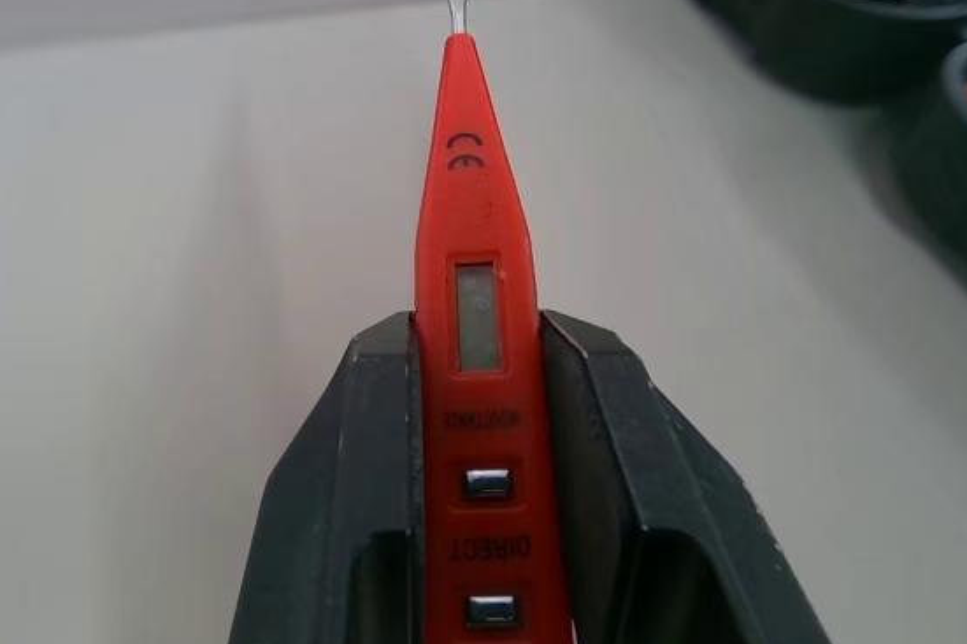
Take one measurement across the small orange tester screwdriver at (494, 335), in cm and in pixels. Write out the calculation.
True size ≈ 1.5 cm
Edges: (418, 338), (538, 334)
Size in the image = √((538 − 418)² + (338 − 334)²) = 120 px
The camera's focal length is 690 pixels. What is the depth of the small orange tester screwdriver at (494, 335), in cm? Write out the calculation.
Distance = focal length × true size ÷ size in the image = 690 × 1.5 ÷ 120 = 8.6 cm
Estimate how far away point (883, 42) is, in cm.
17.6
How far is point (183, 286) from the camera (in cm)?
14.8
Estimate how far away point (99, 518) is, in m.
0.117
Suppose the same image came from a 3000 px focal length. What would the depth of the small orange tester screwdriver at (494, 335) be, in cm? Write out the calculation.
Distance = focal length × true size ÷ size in the image = 3000 × 1.5 ÷ 120 = 37.5 cm
